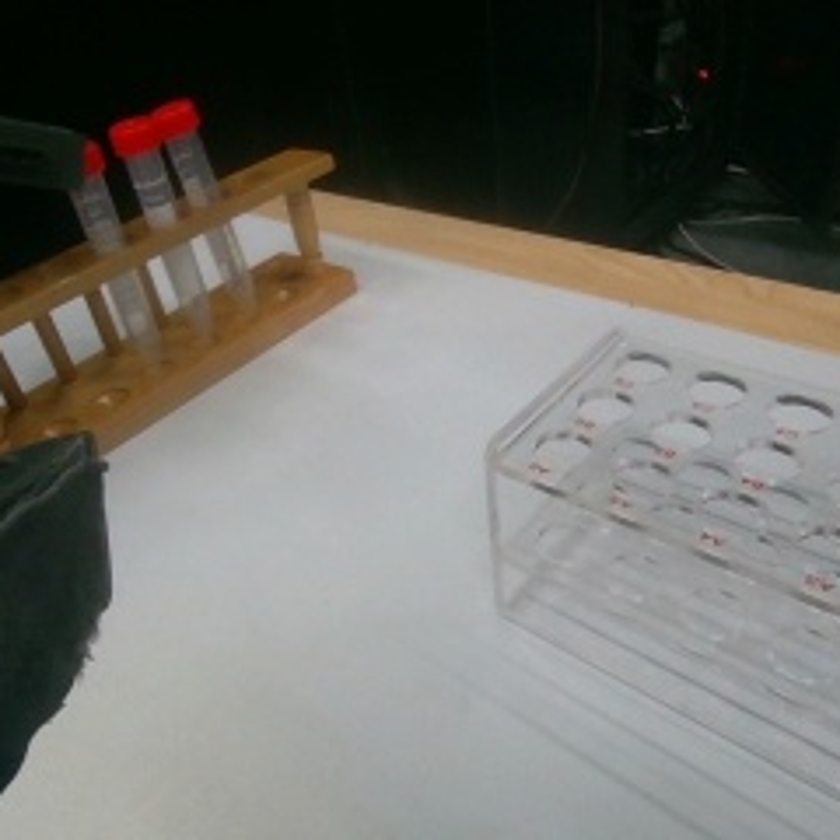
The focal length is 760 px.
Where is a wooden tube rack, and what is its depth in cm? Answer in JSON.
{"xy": [113, 393], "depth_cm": 38.7}
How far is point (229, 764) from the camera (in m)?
0.229
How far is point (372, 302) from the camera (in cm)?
45.8
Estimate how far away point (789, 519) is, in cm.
18.6
